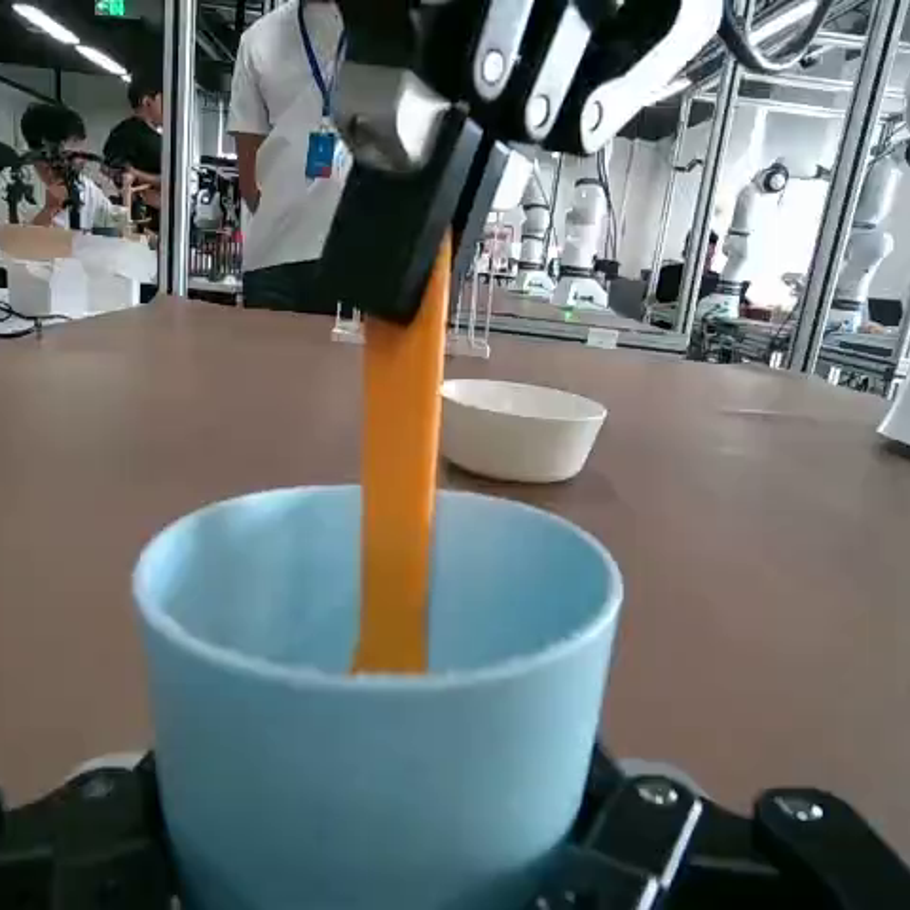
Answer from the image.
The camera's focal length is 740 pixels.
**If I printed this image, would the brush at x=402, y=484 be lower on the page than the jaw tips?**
no

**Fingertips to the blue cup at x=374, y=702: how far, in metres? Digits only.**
0.086

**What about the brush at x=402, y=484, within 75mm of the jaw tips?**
yes

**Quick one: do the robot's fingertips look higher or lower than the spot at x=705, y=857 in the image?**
higher

